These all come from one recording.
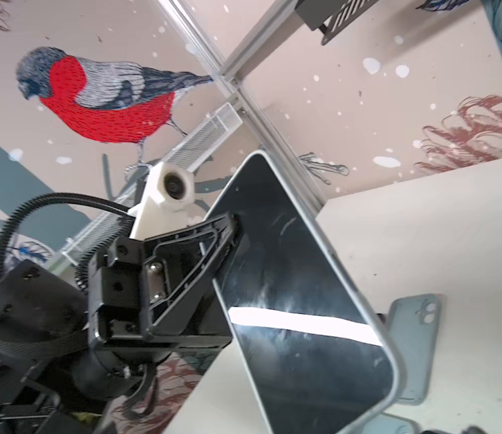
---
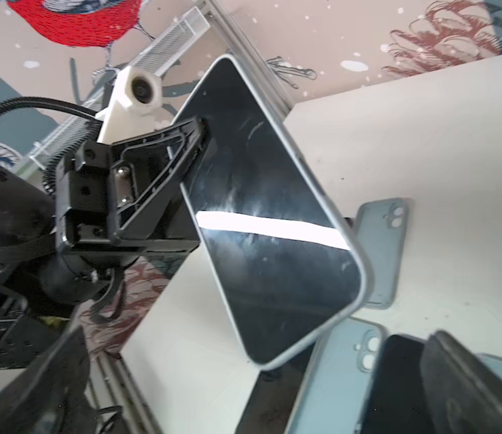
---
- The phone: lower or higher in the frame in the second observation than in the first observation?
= higher
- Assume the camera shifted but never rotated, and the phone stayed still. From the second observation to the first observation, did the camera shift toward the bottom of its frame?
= no
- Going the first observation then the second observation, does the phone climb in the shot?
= yes
